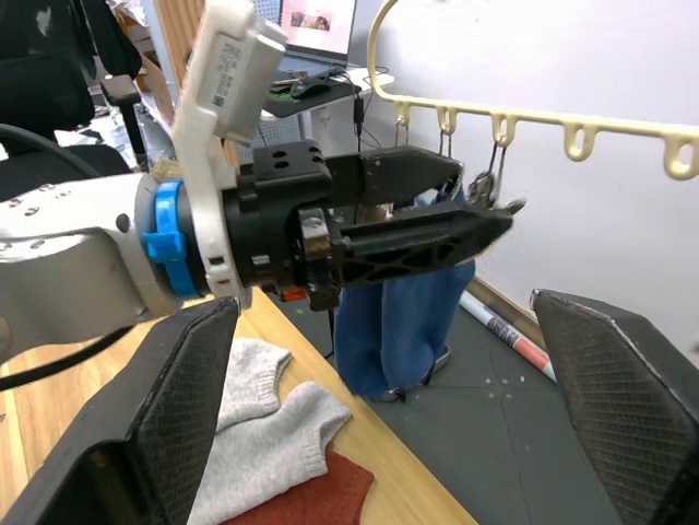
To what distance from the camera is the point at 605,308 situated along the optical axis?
8.4 cm

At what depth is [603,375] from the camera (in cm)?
7.7

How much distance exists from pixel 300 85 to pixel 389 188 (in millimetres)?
994

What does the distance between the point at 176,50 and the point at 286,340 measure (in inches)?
12.52

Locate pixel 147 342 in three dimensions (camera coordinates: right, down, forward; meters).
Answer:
(-0.036, 0.015, 0.076)

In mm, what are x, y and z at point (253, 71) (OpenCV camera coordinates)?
(-31, -61, 136)

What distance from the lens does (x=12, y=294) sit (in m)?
0.14

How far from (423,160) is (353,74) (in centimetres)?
111.5

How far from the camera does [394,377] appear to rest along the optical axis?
30.3 centimetres

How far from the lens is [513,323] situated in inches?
48.71

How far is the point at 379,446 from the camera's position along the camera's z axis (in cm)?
34.3

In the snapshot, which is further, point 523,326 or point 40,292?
point 523,326

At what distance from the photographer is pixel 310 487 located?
315 millimetres

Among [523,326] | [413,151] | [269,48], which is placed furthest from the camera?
[523,326]

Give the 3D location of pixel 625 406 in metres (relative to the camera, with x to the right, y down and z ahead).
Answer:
(0.046, 0.024, 0.071)

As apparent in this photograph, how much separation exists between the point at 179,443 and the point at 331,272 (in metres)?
0.09

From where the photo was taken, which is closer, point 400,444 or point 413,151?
point 413,151

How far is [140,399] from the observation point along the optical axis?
62mm

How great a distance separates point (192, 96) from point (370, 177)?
0.09 metres

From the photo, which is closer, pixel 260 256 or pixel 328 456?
pixel 260 256

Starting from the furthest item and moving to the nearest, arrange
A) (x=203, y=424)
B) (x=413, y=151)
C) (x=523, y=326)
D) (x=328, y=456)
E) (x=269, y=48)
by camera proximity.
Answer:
(x=523, y=326) → (x=328, y=456) → (x=413, y=151) → (x=269, y=48) → (x=203, y=424)

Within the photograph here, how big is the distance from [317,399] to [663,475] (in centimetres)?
31.5

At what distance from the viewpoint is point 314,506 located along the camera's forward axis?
30.5 centimetres
